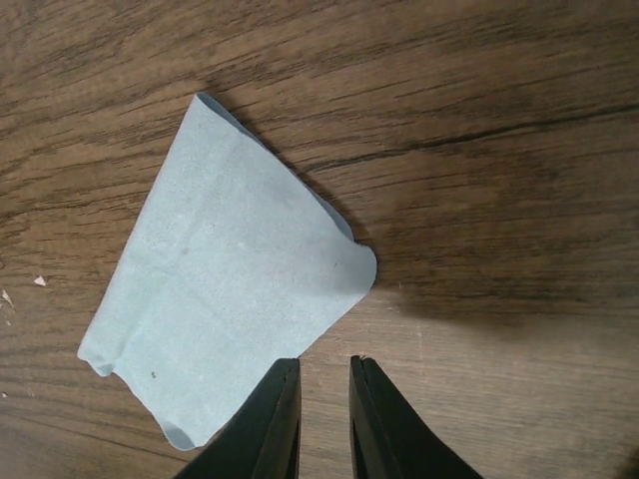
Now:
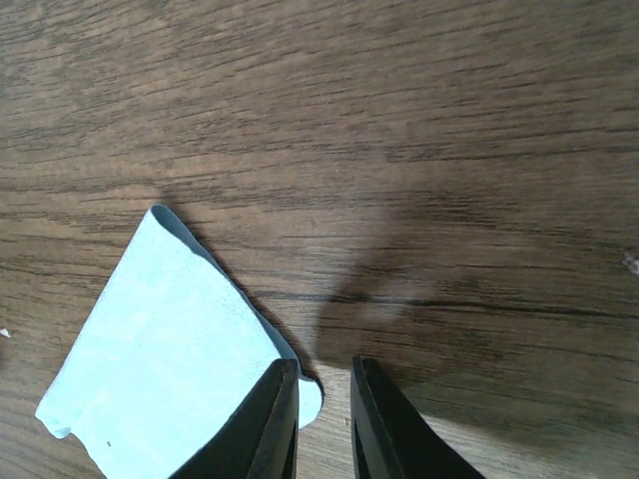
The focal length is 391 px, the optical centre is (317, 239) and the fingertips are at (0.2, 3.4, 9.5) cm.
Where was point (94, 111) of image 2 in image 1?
[131, 13]
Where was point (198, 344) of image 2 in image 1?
[246, 238]
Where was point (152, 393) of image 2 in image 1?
[198, 307]
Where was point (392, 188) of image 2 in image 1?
[440, 21]
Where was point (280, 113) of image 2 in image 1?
out of view
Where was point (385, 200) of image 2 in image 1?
[433, 35]
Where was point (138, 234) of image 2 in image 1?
[183, 123]
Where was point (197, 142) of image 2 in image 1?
[240, 20]
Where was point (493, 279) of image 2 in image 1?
[546, 93]
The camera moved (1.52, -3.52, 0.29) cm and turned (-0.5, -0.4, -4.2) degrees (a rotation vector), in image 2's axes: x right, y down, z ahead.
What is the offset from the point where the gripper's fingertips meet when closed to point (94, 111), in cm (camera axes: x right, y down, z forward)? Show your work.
Match in image 1: (131, 13)
Lens distortion: small
With the camera's turn undone = (131, 13) rotated by (0.5, 0.4, 4.2) degrees = (151, -4)
Disparity in y = -4 − 111 = -115 px
Pixels from centre = -4 − 239 = -243 px
Depth = (focal length × move down − pixels from centre × move ahead) / disparity = (391 × (-3.52) − (-243) × 0.29) / (-115) = (-1376.32 − (-70.47)) / (-115) = -1305.85 / (-115) = 11.4 cm
Right of the camera = (x − centre x) × depth / focal length = (94 − 317) × 11.4 / 391 = -6.5 cm
Down from the camera = (y − centre y) × depth / focal length = (111 − 239) × 11.4 / 391 = -3.7 cm
From the fingertips = (right, down, depth) − fingertips = (-6.5, -3.7, 11.4) − (0.2, 3.4, 9.5) = (-6.7, -7.1, 1.9) cm
Is that point where the fingertips would close? no
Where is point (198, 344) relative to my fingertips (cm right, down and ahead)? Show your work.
Match in image 1: (246, 238)
Lens distortion: small
With the camera's turn undone = (246, 238) rotated by (0.5, 0.4, 4.2) degrees = (249, 230)
Disparity in y = 230 − 344 = -114 px
Pixels from centre = 230 − 239 = -9 px
Depth = (focal length × move down − pixels from centre × move ahead) / disparity = (391 × (-3.52) − (-9) × 0.29) / (-114) = (-1376.32 − (-2.61)) / (-114) = -1373.71 / (-114) = 12.1 cm
Right of the camera = (x − centre x) × depth / focal length = (198 − 317) × 12.1 / 391 = -3.7 cm
Down from the camera = (y − centre y) × depth / focal length = (344 − 239) × 12.1 / 391 = 3.2 cm
From the fingertips = (right, down, depth) − fingertips = (-3.7, 3.2, 12.1) − (0.2, 3.4, 9.5) = (-3.9, -0.2, 2.6) cm
Is that point where the fingertips would close? no
